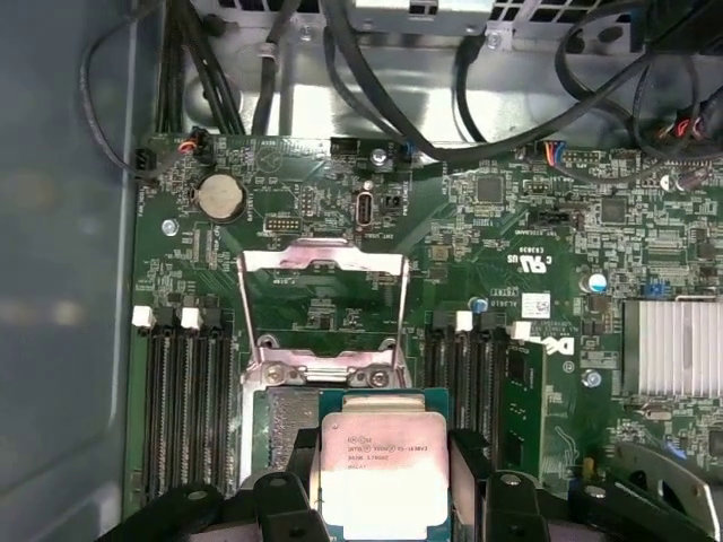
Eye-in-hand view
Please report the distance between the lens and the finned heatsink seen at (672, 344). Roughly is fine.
0.20 m.

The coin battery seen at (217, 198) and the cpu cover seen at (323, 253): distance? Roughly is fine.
0.05 m.

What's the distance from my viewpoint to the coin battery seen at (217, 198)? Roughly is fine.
0.20 m.

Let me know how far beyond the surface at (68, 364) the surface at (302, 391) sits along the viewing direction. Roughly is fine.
0.03 m.

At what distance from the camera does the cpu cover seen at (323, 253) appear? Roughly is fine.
0.20 m.

